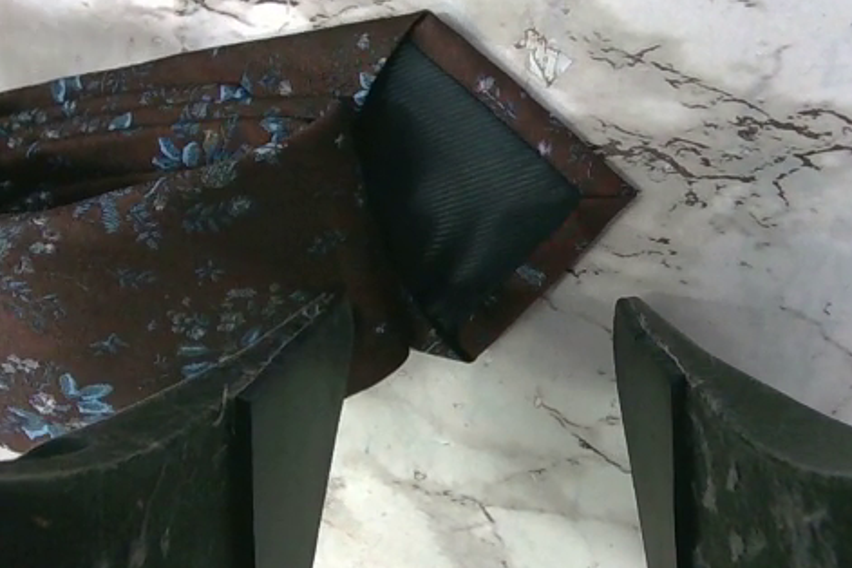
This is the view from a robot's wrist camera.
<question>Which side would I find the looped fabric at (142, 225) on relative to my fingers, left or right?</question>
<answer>Left</answer>
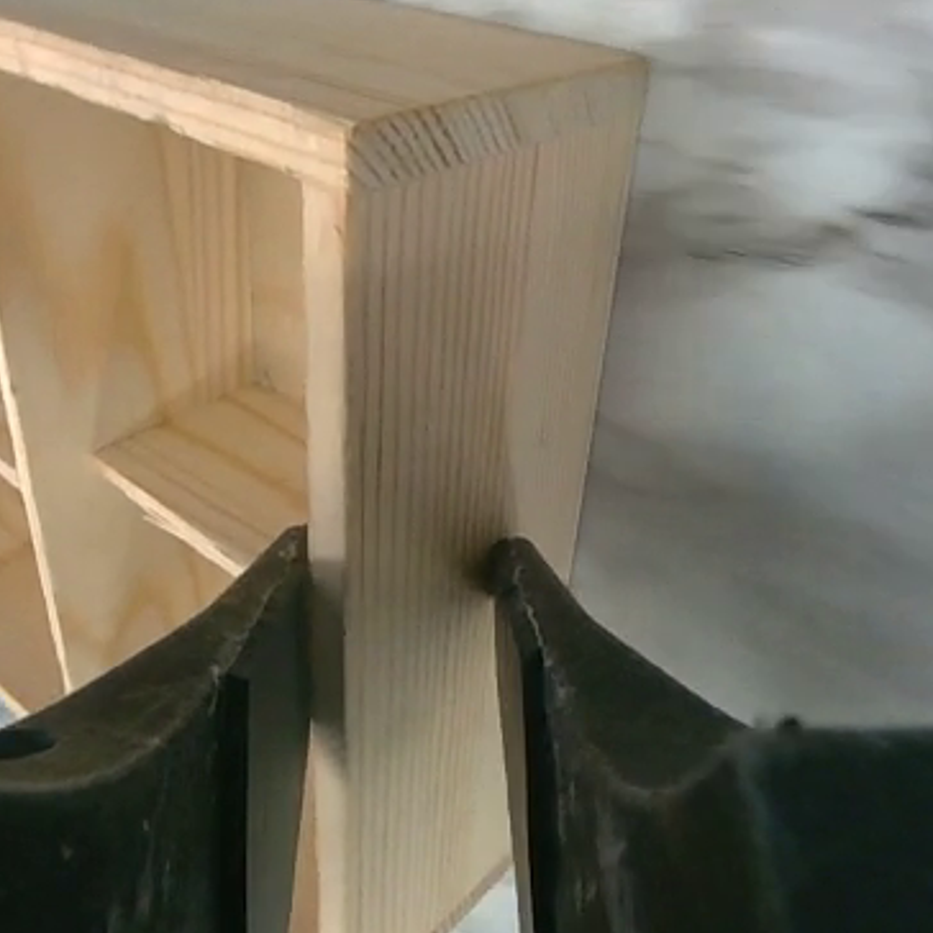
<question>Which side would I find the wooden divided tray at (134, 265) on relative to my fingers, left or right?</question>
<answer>Left</answer>
